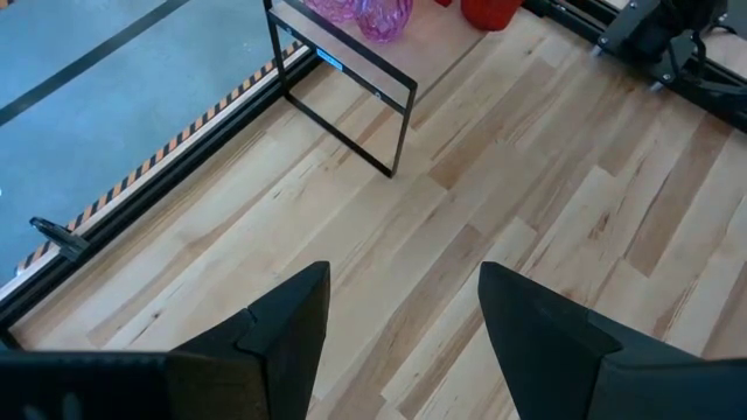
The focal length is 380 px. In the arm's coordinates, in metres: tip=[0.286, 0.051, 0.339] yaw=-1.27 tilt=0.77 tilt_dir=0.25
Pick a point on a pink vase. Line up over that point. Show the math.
Pink vase: pixel (388, 25)
Going straight down, the gripper lands at: (370, 356)
Offset right in the picture ≈ 0.011 m
Offset up in the picture ≈ 0.305 m
Picture right, in the arm's axes = (cos(yaw), sin(yaw)) = (cos(-1.27), sin(-1.27)) = (0.296, -0.955)
Picture up, in the arm's axes = (-sin(yaw), cos(yaw)) = (0.955, 0.296)
Move = offset right × picture right + offset up × picture up = 0.011 × (0.296, -0.955) + 0.305 × (0.955, 0.296) = (0.295, 0.080) m
New position = tip + move = (0.286, 0.051) + (0.295, 0.080) = (0.581, 0.131) m
Distance to move = √(0.295² + 0.080²) = 0.306 m
Lined up already (within 0.02 m)? 0.306 ≥ 0.02, so no
